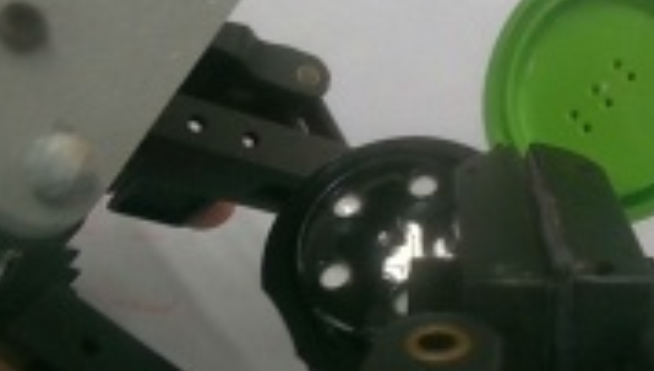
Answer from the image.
I'd like the distance from the camera to the black cap at x=361, y=233.
12 cm.
Depth estimate for the point at x=38, y=251, please.
10 cm.
Compute the depth difference, the point at x=361, y=45 minus the point at x=497, y=299.
19 cm.
Please tell me the depth of the point at x=181, y=34 as seen from the camera.
7 cm.
distance from camera to the point at x=130, y=78?
7 cm.
